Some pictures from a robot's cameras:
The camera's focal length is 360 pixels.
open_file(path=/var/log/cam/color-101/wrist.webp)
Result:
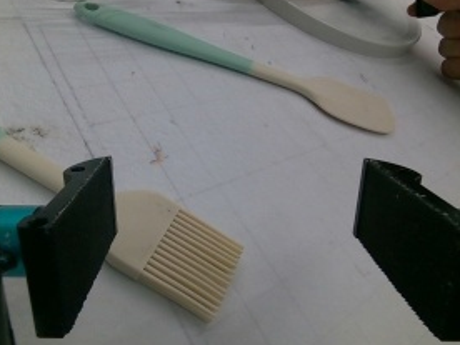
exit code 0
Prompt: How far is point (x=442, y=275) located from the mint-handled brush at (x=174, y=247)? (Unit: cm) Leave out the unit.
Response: 8.3

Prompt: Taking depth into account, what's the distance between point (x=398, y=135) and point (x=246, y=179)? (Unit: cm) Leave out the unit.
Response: 13.3

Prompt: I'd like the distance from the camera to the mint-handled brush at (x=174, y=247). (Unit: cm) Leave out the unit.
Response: 12.9

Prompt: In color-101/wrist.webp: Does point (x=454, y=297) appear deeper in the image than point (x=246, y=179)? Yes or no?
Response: no

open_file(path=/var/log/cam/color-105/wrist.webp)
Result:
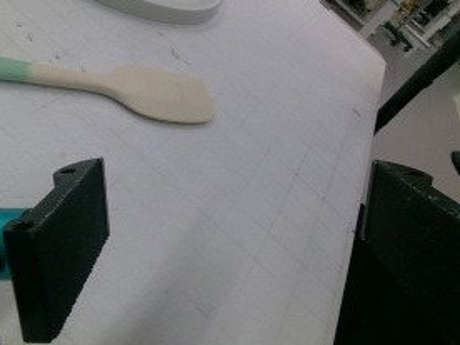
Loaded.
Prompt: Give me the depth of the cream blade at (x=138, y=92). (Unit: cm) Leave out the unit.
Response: 19.4

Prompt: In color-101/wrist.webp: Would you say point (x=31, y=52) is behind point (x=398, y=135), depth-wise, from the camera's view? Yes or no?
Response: no

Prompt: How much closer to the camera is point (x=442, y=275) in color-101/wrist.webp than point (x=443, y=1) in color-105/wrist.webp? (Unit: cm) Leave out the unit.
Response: 367.4

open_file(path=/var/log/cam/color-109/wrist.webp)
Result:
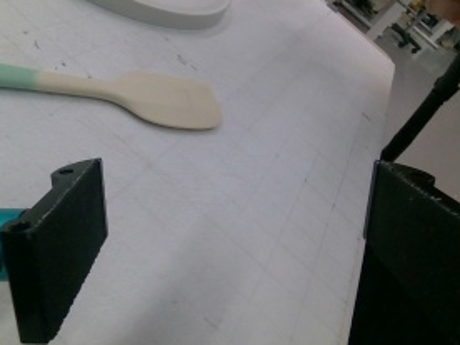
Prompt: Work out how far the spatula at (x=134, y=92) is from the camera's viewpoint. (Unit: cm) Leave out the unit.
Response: 19.1

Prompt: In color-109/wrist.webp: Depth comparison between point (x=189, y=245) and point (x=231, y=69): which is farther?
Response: point (x=231, y=69)

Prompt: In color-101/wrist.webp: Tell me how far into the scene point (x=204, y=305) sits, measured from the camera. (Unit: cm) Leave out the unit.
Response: 12.3

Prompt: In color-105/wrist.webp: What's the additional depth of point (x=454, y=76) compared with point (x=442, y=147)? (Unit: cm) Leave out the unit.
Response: 177.5

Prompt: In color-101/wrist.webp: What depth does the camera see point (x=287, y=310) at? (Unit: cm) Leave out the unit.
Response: 14.0

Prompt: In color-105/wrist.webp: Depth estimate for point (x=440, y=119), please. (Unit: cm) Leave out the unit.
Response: 305.4

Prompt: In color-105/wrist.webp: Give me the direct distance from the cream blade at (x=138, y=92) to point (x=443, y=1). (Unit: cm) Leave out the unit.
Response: 450.1

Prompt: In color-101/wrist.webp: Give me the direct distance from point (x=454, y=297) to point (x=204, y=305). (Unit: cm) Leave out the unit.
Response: 7.5

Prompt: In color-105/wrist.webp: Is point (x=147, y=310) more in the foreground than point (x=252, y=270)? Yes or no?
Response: yes

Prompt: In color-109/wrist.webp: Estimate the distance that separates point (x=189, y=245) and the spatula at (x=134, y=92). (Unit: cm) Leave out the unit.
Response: 8.9

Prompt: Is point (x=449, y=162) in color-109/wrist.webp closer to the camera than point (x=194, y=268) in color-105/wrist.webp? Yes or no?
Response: no

